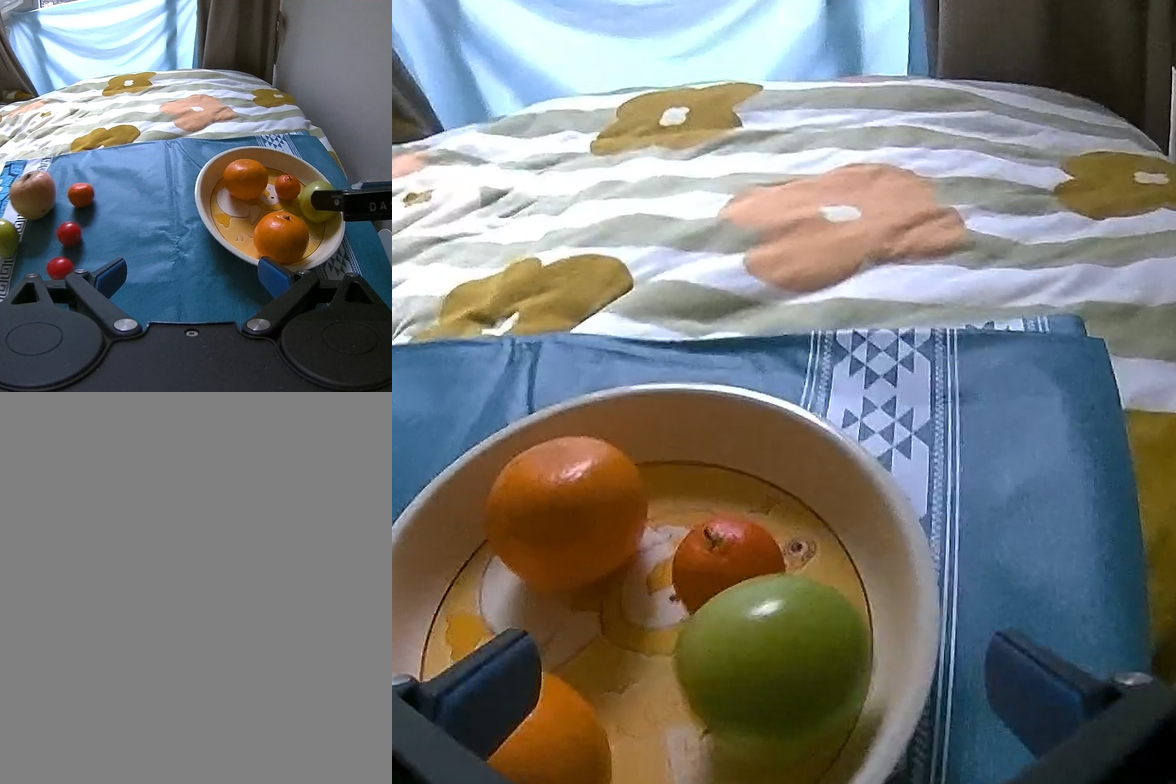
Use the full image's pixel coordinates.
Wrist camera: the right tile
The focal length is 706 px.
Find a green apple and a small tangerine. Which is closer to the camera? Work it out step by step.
Green apple: pixel (775, 656), depth ≈ 15.6 cm
Small tangerine: pixel (727, 559), depth ≈ 21.7 cm
Compare the depths: 15.6 < 21.7
Closer: green apple
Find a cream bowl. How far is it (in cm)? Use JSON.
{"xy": [877, 527], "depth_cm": 22.8}
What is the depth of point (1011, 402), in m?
0.286
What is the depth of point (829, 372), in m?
0.324
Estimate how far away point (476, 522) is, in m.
0.266
